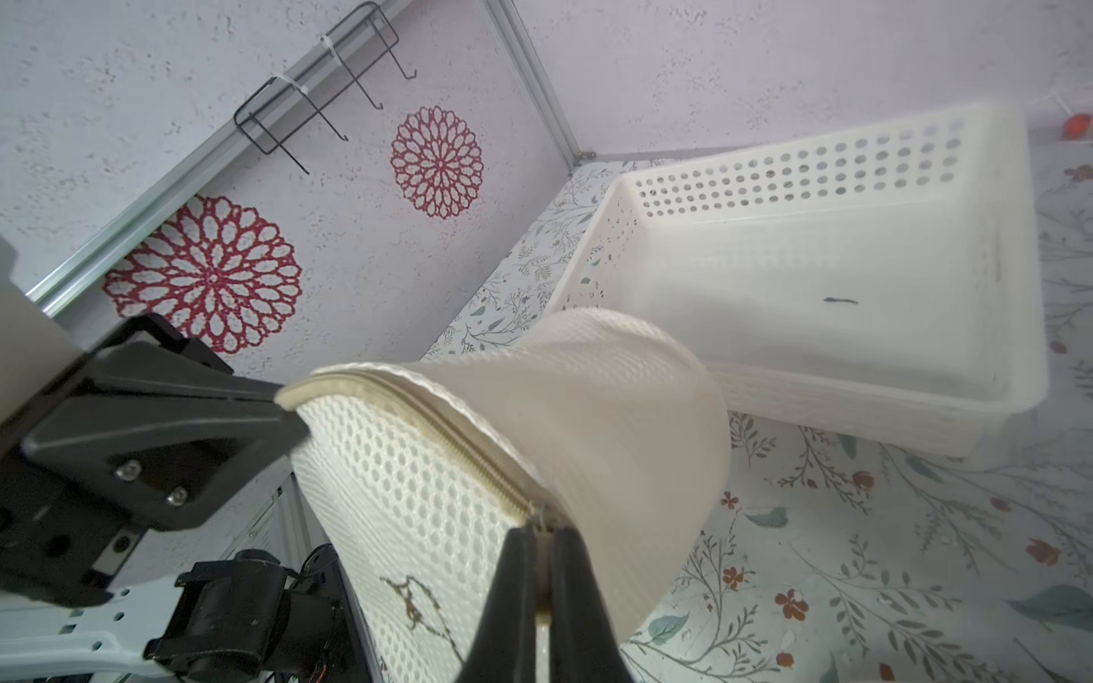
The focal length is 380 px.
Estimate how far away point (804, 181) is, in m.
0.39
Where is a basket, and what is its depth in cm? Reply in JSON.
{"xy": [837, 264], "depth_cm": 36.3}
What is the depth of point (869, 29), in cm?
39.6
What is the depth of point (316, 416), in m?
0.15
